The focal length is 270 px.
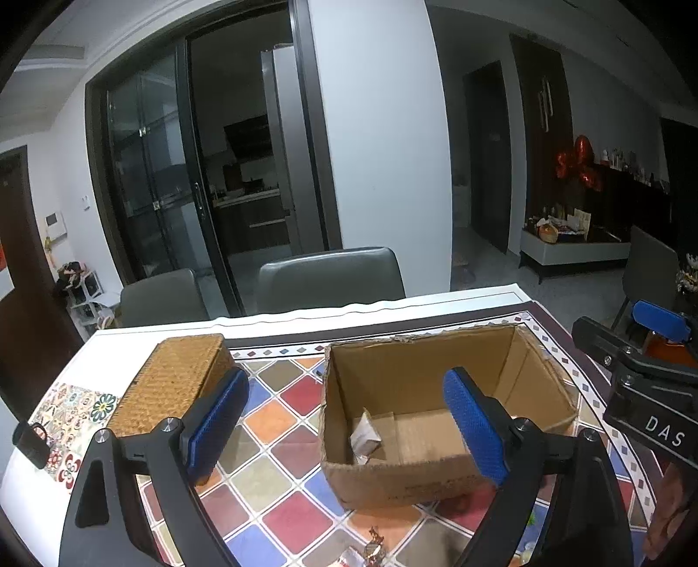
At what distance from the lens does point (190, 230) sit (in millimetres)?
1403

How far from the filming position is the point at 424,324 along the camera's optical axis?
0.544 m

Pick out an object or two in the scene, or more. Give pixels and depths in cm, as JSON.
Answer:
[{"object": "woven wicker basket", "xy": [175, 384], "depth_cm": 33.3}, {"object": "open cardboard box", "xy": [441, 476], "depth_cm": 17.6}, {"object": "white wrapped snack", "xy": [364, 438], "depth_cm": 28.0}]

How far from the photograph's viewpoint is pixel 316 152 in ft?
3.677

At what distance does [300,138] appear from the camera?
3.904ft

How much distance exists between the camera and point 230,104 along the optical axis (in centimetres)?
249.8

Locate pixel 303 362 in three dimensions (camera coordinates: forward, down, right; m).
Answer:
(0.493, 0.124, -0.080)

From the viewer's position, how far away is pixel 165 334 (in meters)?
0.632

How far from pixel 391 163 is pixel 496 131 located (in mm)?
2000

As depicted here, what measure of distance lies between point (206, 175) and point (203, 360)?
1.325 m

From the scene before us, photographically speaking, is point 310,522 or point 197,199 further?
point 197,199

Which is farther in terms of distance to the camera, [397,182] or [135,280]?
[135,280]

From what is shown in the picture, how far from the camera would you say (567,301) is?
5.355 feet

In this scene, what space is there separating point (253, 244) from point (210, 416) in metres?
3.489

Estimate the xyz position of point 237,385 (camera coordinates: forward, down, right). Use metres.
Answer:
(0.098, 0.036, -0.044)

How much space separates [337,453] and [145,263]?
1904 millimetres

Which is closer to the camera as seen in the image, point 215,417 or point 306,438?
point 215,417

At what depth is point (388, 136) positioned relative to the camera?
42.75 inches
